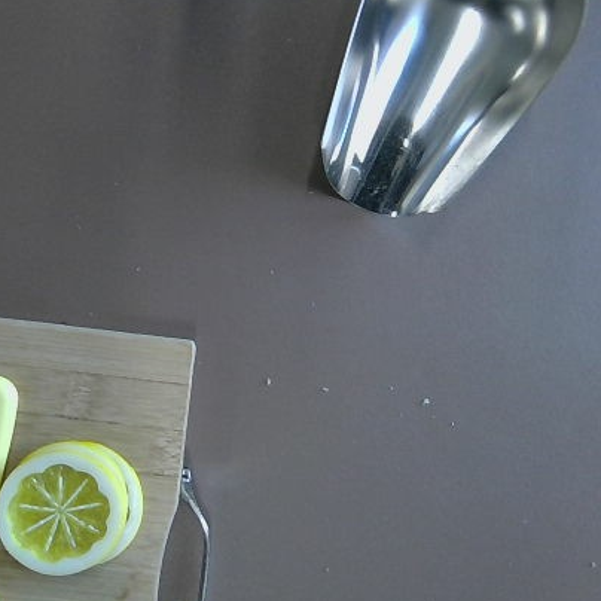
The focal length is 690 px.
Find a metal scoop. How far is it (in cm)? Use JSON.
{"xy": [451, 66], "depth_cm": 32.5}
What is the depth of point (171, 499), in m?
0.332
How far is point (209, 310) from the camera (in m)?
0.348
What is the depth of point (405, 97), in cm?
32.7
